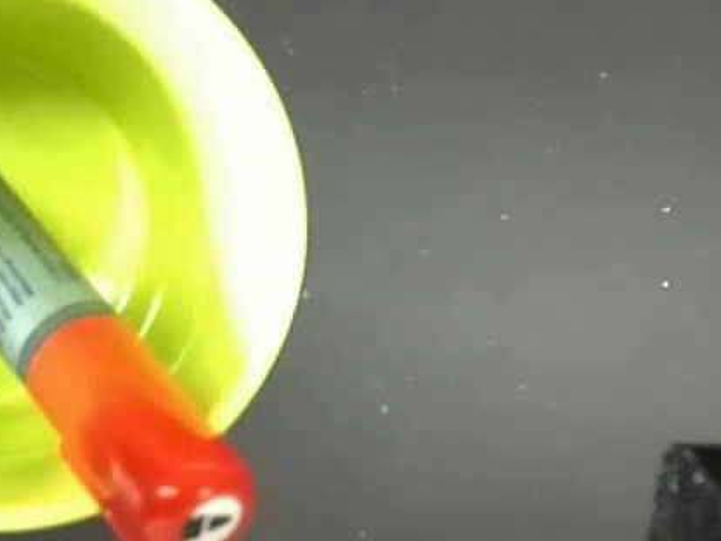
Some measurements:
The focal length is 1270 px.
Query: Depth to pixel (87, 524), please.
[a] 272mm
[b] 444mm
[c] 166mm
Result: [a] 272mm
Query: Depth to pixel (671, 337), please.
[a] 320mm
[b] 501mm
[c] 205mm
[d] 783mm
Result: [a] 320mm
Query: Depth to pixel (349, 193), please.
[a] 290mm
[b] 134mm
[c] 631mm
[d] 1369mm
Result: [a] 290mm
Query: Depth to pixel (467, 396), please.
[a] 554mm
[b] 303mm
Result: [b] 303mm
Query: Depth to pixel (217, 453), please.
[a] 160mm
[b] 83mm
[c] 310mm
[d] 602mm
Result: [a] 160mm
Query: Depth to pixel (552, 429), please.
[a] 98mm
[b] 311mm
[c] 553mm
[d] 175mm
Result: [b] 311mm
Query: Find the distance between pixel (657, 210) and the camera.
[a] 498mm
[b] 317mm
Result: [b] 317mm
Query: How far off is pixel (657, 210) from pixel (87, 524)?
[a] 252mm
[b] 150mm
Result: [b] 150mm
